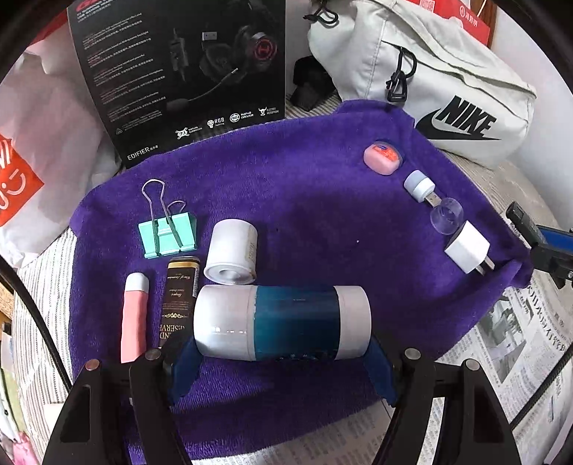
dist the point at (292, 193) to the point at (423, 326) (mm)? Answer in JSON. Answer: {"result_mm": 139}
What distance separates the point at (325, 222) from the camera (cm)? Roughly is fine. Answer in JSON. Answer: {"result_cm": 16}
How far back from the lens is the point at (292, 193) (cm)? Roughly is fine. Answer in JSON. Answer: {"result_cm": 18}
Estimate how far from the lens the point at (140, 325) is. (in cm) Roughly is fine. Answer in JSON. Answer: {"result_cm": 11}
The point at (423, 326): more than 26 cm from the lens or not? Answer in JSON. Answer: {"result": false}
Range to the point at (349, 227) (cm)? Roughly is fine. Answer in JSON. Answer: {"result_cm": 16}
